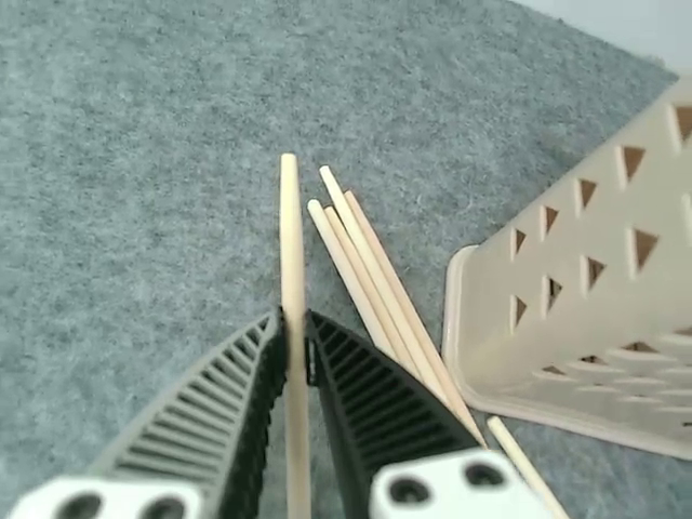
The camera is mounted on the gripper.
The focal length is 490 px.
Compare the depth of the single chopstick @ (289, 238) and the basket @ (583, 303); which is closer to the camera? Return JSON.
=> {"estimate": "basket"}
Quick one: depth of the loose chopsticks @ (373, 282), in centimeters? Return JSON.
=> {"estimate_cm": 19.0}
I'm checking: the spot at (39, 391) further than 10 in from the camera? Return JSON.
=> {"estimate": false}
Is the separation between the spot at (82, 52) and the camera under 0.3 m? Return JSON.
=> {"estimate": true}
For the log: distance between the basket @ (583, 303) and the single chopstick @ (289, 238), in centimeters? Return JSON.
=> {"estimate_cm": 8.4}
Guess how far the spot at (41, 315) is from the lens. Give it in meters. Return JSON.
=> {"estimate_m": 0.155}
